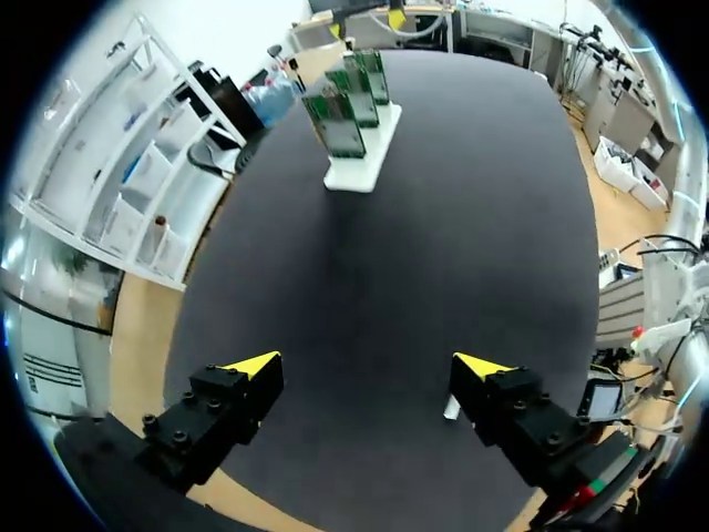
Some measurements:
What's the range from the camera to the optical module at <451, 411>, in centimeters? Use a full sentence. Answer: The camera is separated from the optical module at <451, 411> by 21.4 cm.
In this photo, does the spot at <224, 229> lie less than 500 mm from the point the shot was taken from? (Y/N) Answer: Y
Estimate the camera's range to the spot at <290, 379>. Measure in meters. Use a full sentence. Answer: The distance from the camera to the spot at <290, 379> is 0.266 m.
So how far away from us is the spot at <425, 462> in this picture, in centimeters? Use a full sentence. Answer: Seen from the camera, the spot at <425, 462> lies at a depth of 20.0 cm.
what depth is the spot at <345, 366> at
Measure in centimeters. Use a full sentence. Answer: The camera is separated from the spot at <345, 366> by 26.0 cm.
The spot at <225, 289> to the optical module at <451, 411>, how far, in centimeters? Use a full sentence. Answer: As the crow flies, the spot at <225, 289> to the optical module at <451, 411> is 36.9 cm.
